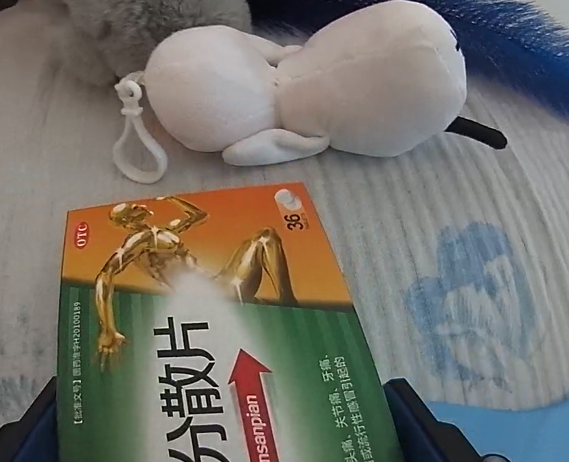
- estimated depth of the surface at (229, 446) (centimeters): 8.1
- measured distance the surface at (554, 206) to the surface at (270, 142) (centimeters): 14.9
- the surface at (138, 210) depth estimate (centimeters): 12.3
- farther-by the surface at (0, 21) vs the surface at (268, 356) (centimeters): 13.4
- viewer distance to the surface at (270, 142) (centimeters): 15.4
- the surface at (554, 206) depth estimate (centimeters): 17.4
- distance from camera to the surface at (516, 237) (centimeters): 16.4
